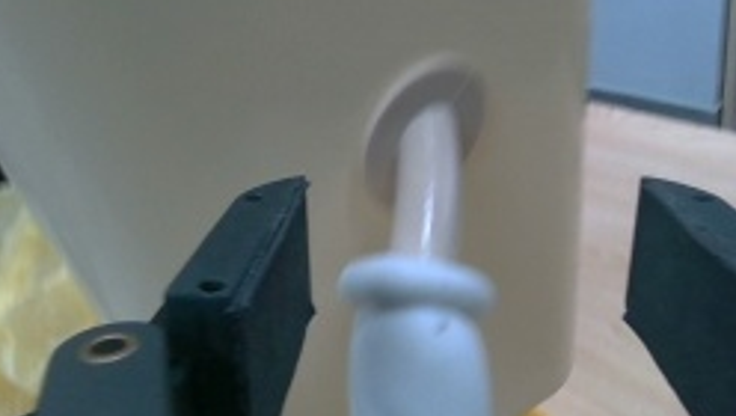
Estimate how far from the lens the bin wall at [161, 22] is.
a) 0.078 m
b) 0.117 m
b
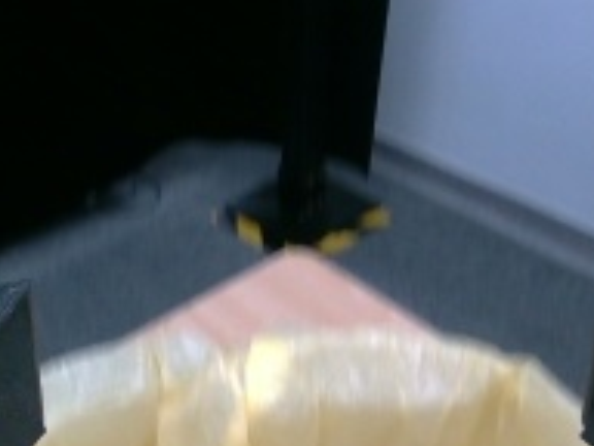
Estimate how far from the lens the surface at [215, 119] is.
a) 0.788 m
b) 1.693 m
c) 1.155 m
b
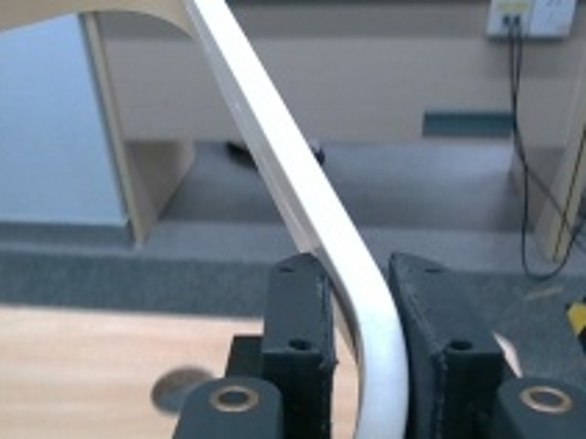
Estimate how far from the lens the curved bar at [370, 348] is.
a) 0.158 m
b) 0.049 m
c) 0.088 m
c
